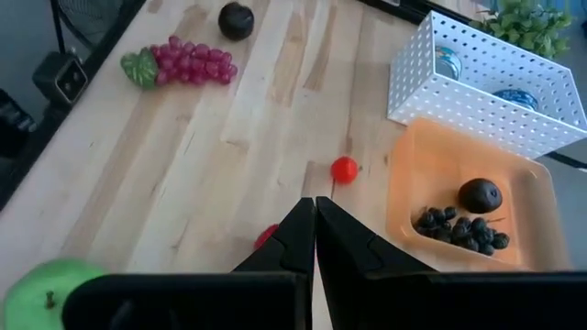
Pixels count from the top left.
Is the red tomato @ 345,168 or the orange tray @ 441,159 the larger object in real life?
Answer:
orange tray
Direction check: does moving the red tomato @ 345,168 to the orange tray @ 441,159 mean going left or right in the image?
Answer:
right
